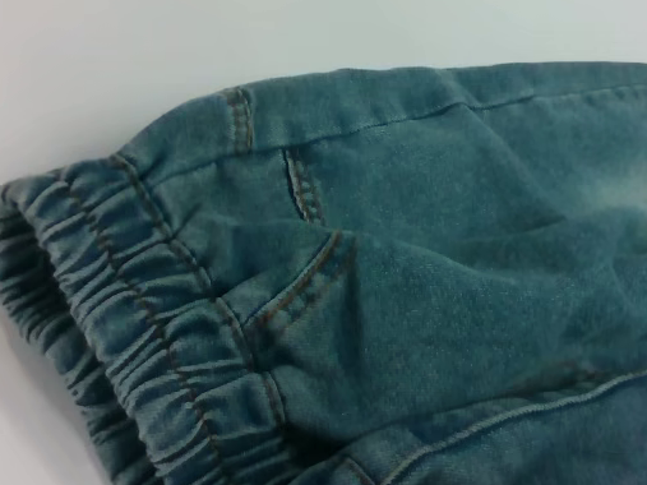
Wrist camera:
i need the depth for point (x=78, y=211)
Measure in inches. Answer in JSON.

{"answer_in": 9.0}

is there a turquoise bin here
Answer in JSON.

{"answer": false}

Camera distance of the small pocket seen at (x=305, y=286) (inches)? Answer in JSON.

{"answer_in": 9.9}

